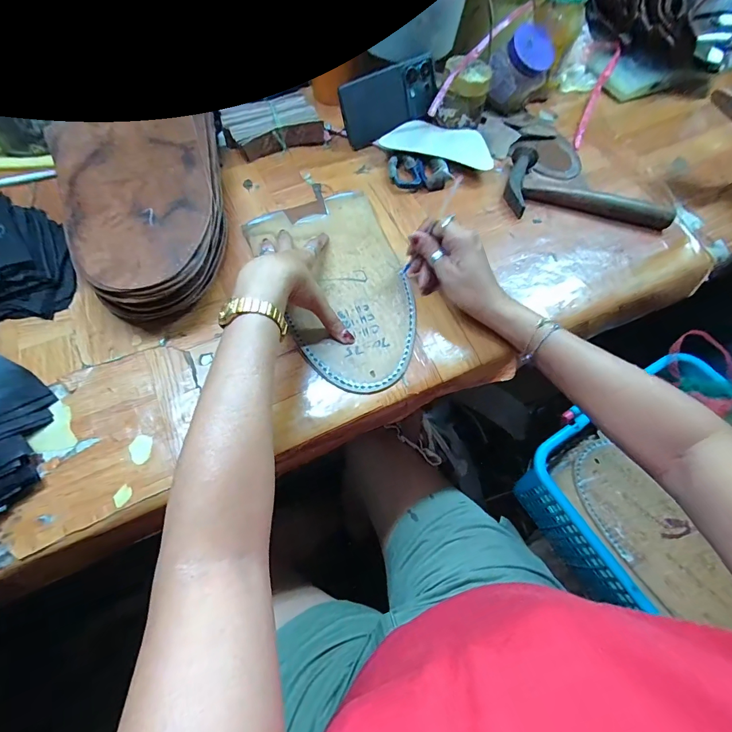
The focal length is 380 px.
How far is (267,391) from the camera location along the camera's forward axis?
11.64 inches

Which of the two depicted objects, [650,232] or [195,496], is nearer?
[195,496]

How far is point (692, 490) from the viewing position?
308mm

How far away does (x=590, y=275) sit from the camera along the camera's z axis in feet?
1.563

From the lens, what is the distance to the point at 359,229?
500 mm

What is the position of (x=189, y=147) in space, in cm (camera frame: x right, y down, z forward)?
(-22.0, -27.3, 47.9)

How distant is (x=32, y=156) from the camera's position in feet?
1.806

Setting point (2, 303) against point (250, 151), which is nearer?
point (2, 303)

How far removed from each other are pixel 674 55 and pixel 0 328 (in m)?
1.034

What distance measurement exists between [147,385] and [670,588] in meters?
0.632

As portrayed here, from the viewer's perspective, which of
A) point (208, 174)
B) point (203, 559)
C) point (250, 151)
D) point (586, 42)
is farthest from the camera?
point (586, 42)

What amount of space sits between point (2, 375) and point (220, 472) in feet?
1.028

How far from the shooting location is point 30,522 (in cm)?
34.0

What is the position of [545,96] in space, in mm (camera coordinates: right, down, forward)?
(306, -458, 653)

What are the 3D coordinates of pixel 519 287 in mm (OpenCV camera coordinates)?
(187, -95, 467)

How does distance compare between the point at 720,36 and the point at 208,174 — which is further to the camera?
the point at 720,36

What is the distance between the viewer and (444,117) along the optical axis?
23.01 inches

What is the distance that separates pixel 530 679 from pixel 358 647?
0.984 feet

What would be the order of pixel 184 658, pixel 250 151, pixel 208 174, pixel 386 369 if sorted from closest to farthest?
pixel 184 658 → pixel 386 369 → pixel 208 174 → pixel 250 151

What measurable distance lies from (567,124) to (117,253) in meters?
0.683

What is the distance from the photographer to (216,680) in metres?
0.185

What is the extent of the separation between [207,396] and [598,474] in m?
0.499

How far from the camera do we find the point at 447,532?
50.8 centimetres
